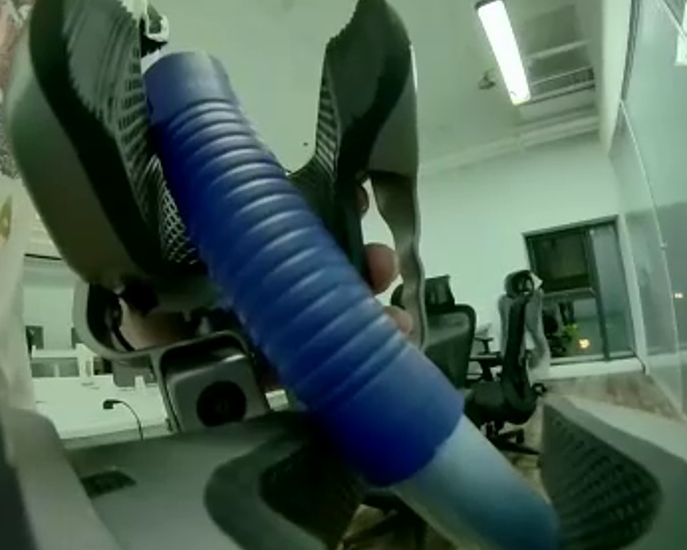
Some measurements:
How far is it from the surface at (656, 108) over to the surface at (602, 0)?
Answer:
The distance is about 101 cm.
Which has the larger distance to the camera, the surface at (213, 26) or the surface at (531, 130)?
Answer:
The surface at (531, 130) is farther.
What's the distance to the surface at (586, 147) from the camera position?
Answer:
It's roughly 278 cm from the lens.
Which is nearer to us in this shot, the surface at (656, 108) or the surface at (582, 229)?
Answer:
The surface at (656, 108) sits closer.
